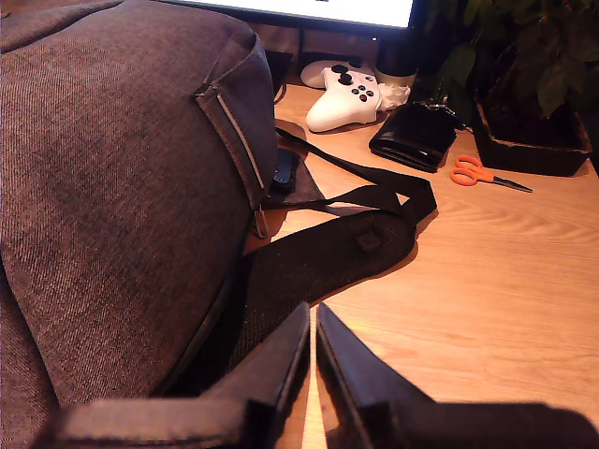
**Question:** camera-to-surface at [359, 144] minus camera-to-surface at [347, 412]? Reply in plain English.
**Answer:** Roughly 44.8 centimeters.

**Question:** Estimate depth: the surface at [326, 279]. Reply in plain English.
**Answer:** Somewhere near 36.7 centimeters.

**Question:** Could you estimate how far the surface at [271, 425] is from the camera? Reply in plain English.
**Answer:** About 7.3 centimeters.

**Question:** Let me know the depth of the surface at [260, 352]. Reply in plain English.
**Answer:** Estimated at 9.7 centimeters.

**Question:** How far off is the surface at [456, 157] from whoever took this picture? Reply in plain English.
**Answer:** 52.9 centimeters or so.

**Question:** what is distance of the surface at [519, 199] to the camera
Reply in plain English.
**Answer:** Looks like 48.5 centimeters.

